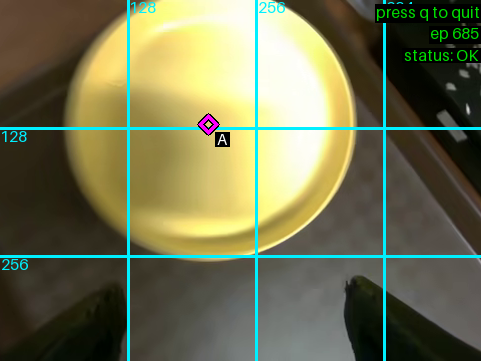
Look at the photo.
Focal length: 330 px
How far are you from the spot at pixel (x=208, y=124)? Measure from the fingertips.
152 millimeters
